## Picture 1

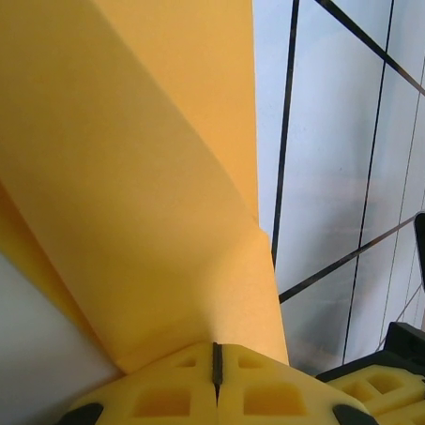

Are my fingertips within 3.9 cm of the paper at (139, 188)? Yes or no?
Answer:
No
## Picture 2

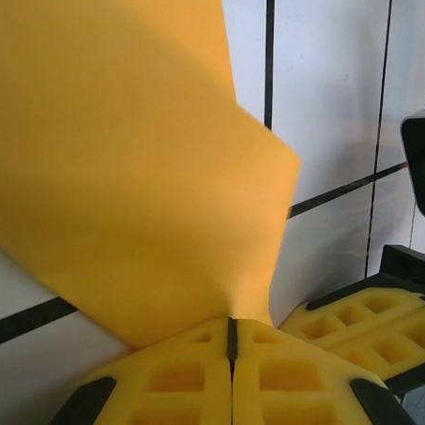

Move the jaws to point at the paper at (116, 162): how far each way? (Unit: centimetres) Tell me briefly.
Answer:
The move is 1.9 cm left and 5.1 cm up.
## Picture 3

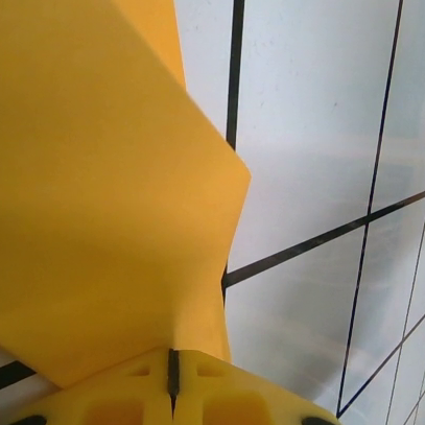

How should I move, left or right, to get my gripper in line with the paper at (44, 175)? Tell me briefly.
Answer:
Going by the photo, left.
